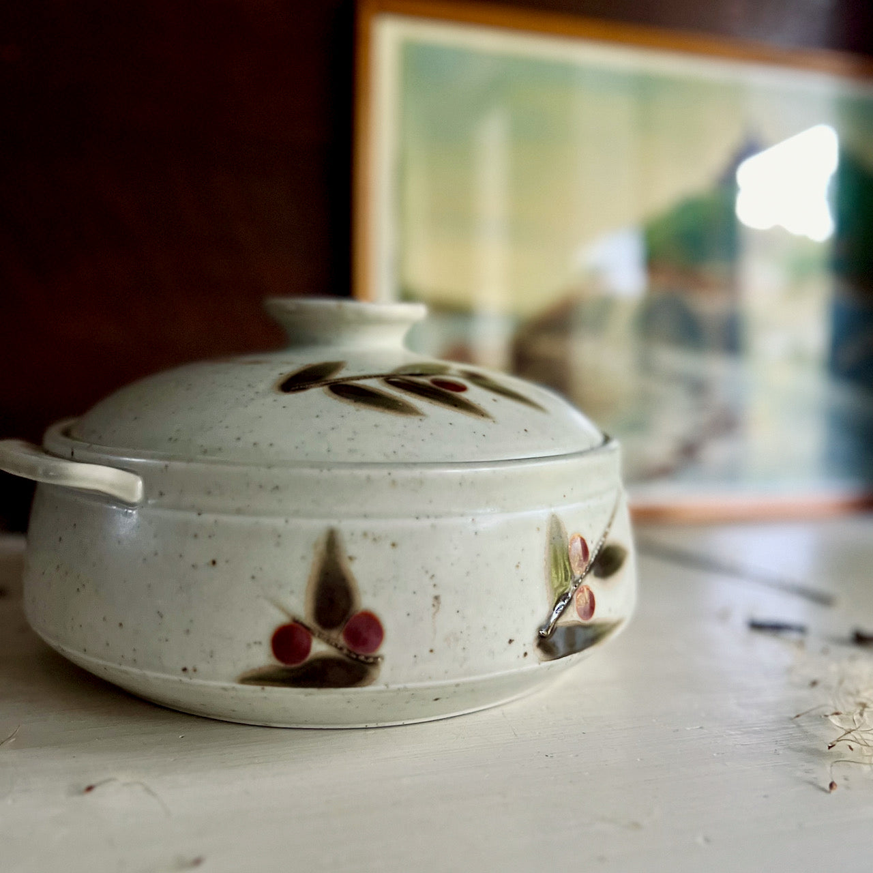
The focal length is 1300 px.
Question: What distance separates the small dark stick at column 777, row 626 from the point at column 79, row 171 (m)?
Answer: 0.423 m.

Question: Is the distance from the camera to the dome lid smaller than the distance from the camera to the small dark stick at column 777, row 626?
Answer: Yep.

Question: Say whether the rim of dish is located less than 0.18 m from the camera that shot this.
Answer: Nope.

Question: which is nearer, the point at column 174, row 437 or the point at column 427, row 209
Answer: The point at column 174, row 437.

Question: What distance separates the dome lid at column 334, row 402 from the rim of dish at column 300, row 465 (m)?
Answer: 0.034 m.

